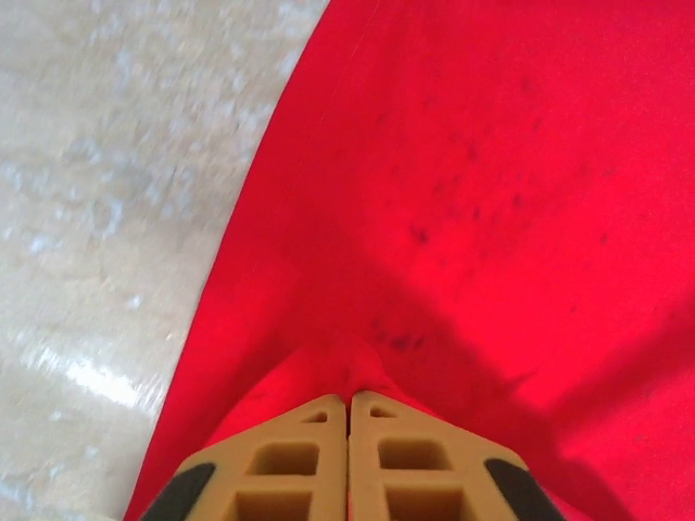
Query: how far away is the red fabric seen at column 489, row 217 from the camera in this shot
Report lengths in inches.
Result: 5.8 inches
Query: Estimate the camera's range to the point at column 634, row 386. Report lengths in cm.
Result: 16.3 centimetres
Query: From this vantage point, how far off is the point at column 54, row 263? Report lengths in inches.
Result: 4.9 inches
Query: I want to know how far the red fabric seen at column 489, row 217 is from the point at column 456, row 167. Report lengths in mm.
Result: 21 millimetres
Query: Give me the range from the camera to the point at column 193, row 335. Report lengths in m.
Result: 0.135 metres
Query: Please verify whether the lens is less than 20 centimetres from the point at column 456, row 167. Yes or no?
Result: yes
